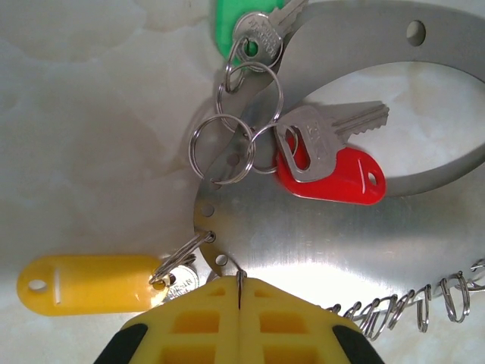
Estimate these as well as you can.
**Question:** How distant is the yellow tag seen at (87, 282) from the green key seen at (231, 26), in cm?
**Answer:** About 9.8 cm.

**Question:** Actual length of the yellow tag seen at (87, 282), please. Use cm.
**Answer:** About 4.7 cm.

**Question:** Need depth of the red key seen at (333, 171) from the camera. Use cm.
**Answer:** About 11.0 cm.

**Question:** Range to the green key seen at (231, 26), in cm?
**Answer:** About 9.5 cm.

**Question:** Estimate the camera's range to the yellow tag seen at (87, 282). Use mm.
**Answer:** About 102 mm.

